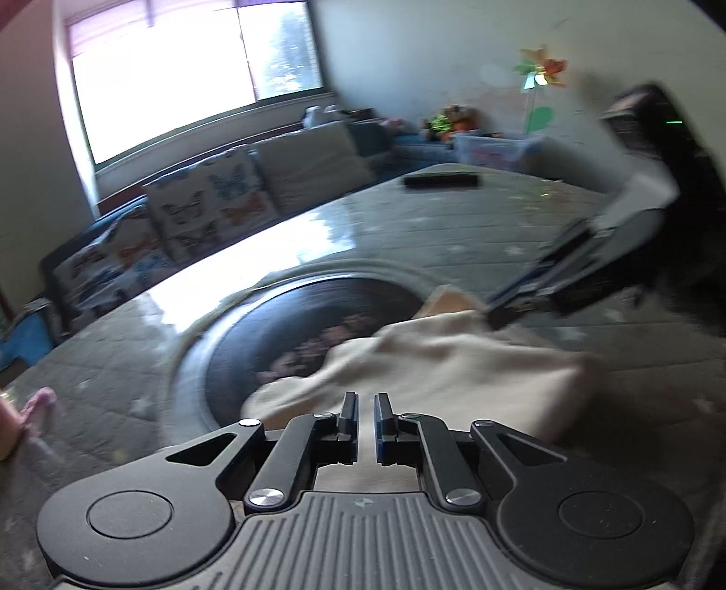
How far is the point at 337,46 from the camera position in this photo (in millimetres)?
2100

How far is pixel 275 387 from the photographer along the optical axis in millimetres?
239

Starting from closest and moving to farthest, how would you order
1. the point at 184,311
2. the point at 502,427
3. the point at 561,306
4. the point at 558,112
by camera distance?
the point at 502,427 → the point at 561,306 → the point at 184,311 → the point at 558,112

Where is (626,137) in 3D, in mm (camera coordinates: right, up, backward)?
(169, 119, -146)

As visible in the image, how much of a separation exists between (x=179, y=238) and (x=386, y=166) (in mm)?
1348

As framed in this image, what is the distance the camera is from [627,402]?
0.182m

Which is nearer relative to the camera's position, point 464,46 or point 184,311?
point 184,311

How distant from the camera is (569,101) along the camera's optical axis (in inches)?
44.16

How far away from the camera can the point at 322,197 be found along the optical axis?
178.5cm

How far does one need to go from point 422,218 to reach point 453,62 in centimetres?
176.7

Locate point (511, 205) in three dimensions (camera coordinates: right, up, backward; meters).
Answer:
(0.237, 0.186, -0.494)

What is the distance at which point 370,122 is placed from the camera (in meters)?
1.996

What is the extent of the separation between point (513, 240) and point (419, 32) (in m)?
2.057

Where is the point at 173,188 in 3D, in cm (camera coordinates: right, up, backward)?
(-96.5, 66.1, -140.9)

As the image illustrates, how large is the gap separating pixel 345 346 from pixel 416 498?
0.210 metres

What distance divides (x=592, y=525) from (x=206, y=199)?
180.1 cm

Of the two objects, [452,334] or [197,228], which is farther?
[197,228]

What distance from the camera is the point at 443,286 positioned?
1.101ft

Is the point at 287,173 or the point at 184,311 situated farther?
the point at 287,173

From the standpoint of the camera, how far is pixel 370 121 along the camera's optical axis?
205.7cm

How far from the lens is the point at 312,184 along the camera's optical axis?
5.790 feet

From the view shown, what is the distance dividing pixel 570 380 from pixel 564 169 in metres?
1.663

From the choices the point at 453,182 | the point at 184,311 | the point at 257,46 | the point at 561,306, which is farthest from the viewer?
the point at 257,46
